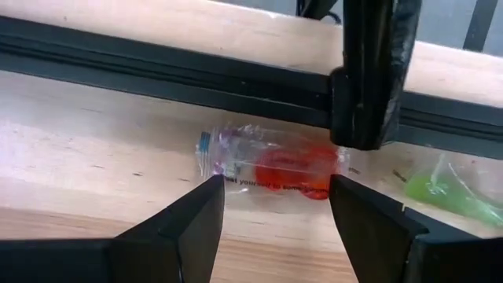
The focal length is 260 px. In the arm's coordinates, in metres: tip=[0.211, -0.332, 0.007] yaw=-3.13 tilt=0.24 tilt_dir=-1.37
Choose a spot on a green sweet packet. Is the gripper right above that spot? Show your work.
Green sweet packet: at (440, 192)
Spot straight below the gripper: (279, 178)
Gap right in the image ~ 0.078 m
Gap up in the image ~ -0.008 m
Image right, in the arm's axes = (cos(yaw), sin(yaw)) = (cos(-3.13), sin(-3.13)) = (-1.000, -0.012)
Image up, in the arm's axes = (-sin(yaw), cos(yaw)) = (0.012, -1.000)
Move = gap right * image right + gap up * image up = 0.078 * (-1.000, -0.012) + (-0.008) * (0.012, -1.000) = (-0.078, 0.007) m
New position = tip + move = (0.211, -0.332) + (-0.078, 0.007) = (0.133, -0.325) m
Length of the move = sqrt((-0.078)**2 + 0.007**2) = 0.078 m
Lined up (within 0.02 m)? 0.078 >= 0.02, so no
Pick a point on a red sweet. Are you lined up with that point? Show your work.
Red sweet: at (270, 167)
Spot straight below the gripper: (279, 178)
Gap right in the image ~ -0.004 m
Gap up in the image ~ 0.005 m
Image right, in the arm's axes = (cos(yaw), sin(yaw)) = (cos(-3.13), sin(-3.13)) = (-1.000, -0.012)
Image up, in the arm's axes = (-sin(yaw), cos(yaw)) = (0.012, -1.000)
Move = gap right * image right + gap up * image up = -0.004 * (-1.000, -0.012) + 0.005 * (0.012, -1.000) = (0.004, -0.005) m
New position = tip + move = (0.211, -0.332) + (0.004, -0.005) = (0.215, -0.337) m
Length of the move = sqrt(0.004**2 + (-0.005)**2) = 0.006 m
Lined up (within 0.02 m)? 0.006 < 0.02, so yes
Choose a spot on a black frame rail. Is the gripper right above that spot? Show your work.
Black frame rail: at (157, 75)
Spot straight below the gripper: (279, 178)
Gap right in the image ~ -0.050 m
Gap up in the image ~ 0.046 m
Image right, in the arm's axes = (cos(yaw), sin(yaw)) = (cos(-3.13), sin(-3.13)) = (-1.000, -0.012)
Image up, in the arm's axes = (-sin(yaw), cos(yaw)) = (0.012, -1.000)
Move = gap right * image right + gap up * image up = -0.050 * (-1.000, -0.012) + 0.046 * (0.012, -1.000) = (0.051, -0.045) m
New position = tip + move = (0.211, -0.332) + (0.051, -0.045) = (0.262, -0.377) m
Length of the move = sqrt(0.051**2 + (-0.045)**2) = 0.068 m
Lined up (within 0.02 m)? 0.068 >= 0.02, so no
